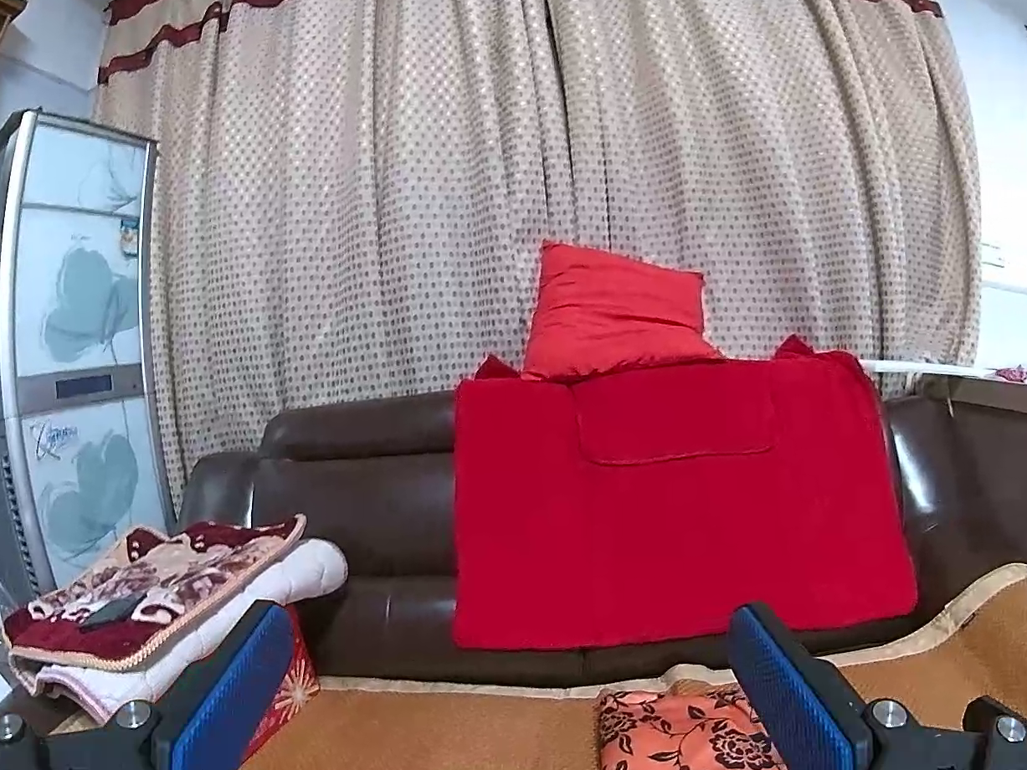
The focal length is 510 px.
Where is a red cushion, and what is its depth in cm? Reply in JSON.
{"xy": [608, 312], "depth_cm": 106.3}
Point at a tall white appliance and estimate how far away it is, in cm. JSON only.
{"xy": [69, 411], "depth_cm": 89.6}
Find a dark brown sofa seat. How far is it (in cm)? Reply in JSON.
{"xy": [367, 471], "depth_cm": 100.8}
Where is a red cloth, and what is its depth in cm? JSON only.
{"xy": [632, 505], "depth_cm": 93.0}
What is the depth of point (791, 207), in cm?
99.0
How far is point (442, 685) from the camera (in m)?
0.819
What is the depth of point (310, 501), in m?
1.001
